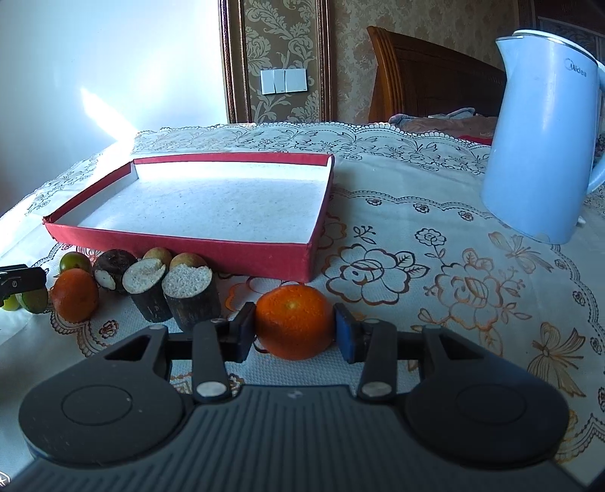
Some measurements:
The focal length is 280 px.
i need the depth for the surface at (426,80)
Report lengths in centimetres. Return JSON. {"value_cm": 106.0}
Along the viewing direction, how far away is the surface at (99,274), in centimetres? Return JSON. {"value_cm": 17.6}
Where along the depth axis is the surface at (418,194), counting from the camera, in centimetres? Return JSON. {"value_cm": 30.7}
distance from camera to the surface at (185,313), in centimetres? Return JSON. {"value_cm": 15.5}
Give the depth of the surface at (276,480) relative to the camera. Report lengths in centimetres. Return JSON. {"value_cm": 3.3}
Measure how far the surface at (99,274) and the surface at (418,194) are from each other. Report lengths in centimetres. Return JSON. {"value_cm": 33.1}
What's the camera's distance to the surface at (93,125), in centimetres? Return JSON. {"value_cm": 72.7}
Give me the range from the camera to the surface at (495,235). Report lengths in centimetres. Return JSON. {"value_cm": 23.2}
